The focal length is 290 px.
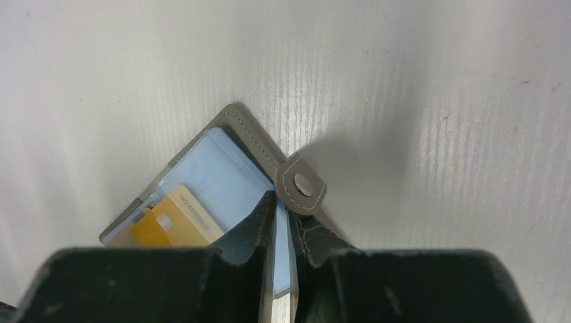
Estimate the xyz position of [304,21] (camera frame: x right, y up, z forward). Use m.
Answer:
(0.009, 0.063, 0.130)

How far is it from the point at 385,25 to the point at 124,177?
0.602 feet

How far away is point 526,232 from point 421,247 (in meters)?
0.042

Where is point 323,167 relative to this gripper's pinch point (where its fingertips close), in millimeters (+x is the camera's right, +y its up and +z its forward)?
(21, 14, -4)

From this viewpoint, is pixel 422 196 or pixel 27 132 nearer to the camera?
pixel 422 196

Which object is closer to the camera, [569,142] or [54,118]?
[569,142]

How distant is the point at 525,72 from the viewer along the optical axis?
10.7 cm

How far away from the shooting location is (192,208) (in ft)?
0.573

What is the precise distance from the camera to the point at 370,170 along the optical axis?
13.8 cm

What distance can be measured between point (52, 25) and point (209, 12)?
11.7 centimetres

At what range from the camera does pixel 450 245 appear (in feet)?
0.441

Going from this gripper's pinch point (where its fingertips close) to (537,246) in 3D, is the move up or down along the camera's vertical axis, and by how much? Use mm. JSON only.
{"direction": "down", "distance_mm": 19}

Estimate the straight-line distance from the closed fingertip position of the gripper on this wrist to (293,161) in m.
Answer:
0.021

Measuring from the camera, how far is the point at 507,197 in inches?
4.75

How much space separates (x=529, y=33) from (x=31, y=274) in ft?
0.488

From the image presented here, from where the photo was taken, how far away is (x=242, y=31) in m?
0.141

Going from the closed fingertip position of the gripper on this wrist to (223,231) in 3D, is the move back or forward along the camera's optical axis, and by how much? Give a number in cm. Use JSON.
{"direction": "forward", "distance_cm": 2.5}

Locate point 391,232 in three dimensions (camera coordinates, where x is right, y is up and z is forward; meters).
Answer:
(0.053, -0.034, 0.143)

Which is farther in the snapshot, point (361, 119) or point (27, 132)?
point (27, 132)

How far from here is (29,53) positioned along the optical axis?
19.8cm

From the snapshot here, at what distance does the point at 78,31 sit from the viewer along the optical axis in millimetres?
178

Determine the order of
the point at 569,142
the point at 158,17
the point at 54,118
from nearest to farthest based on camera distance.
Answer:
the point at 569,142 < the point at 158,17 < the point at 54,118

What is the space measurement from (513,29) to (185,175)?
0.167 metres

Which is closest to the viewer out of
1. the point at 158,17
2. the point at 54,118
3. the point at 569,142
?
the point at 569,142

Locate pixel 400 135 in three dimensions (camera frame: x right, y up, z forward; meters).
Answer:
(0.052, 0.012, 0.129)

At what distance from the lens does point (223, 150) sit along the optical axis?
0.160m
